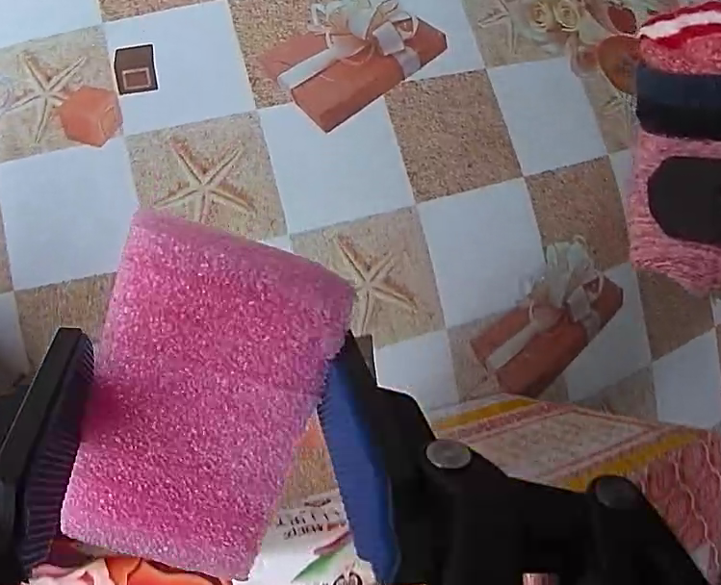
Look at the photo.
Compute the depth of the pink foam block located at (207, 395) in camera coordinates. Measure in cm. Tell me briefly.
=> Maybe 10.4 centimetres.
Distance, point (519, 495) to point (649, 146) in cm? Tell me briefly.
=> Approximately 9.5 centimetres.
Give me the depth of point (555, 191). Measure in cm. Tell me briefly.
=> Estimated at 31.3 centimetres.
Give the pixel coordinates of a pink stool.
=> I can't find the pink stool in this picture.
